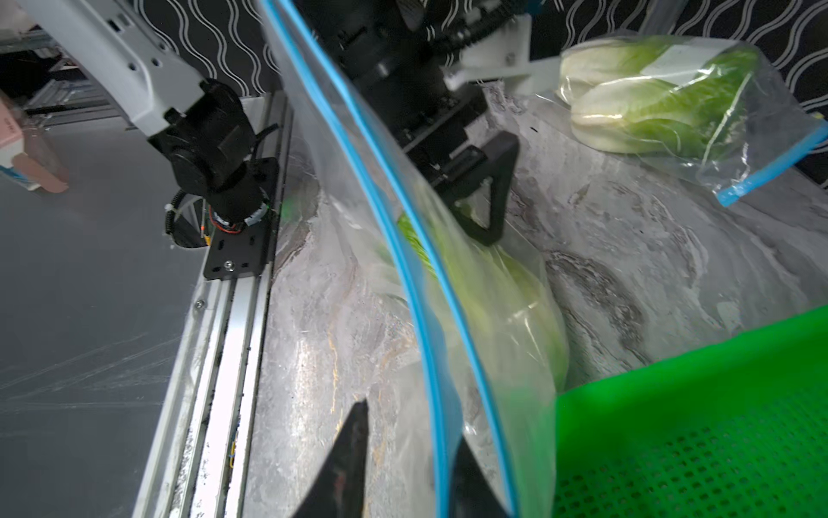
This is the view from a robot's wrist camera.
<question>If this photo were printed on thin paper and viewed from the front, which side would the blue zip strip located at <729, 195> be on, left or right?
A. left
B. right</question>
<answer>B</answer>
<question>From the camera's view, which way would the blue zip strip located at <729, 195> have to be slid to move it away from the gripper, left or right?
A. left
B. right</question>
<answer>B</answer>
